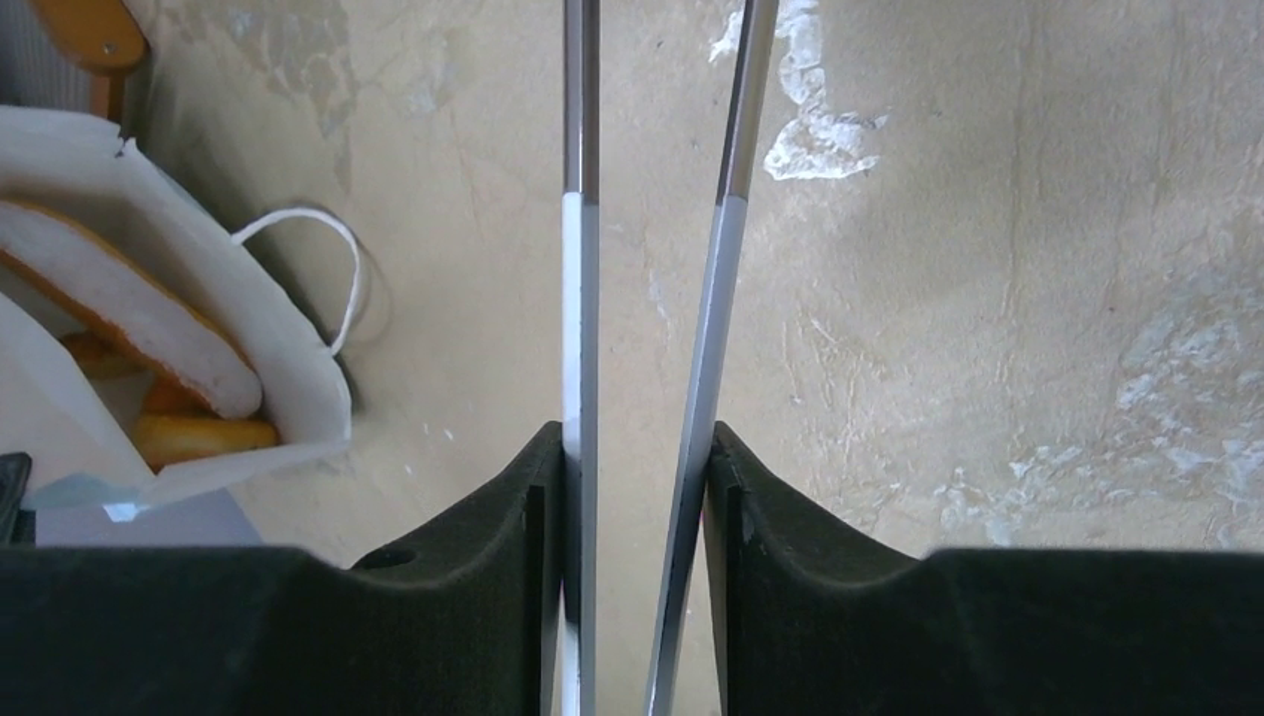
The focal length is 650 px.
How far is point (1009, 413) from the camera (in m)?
0.184
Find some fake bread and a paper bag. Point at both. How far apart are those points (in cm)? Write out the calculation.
Fake bread: at (54, 252), depth ≈ 37.5 cm
Paper bag: at (72, 167), depth ≈ 36.4 cm
Gap across the image ≈ 5.1 cm
Depth gap = 37.5 - 36.4 = 1.1 cm
Straight-line distance = √(gap across the image² + depth gap²) = √(5.1² + 1.1²) = 5.2 cm
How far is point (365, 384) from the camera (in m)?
0.404
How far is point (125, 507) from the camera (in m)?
0.379
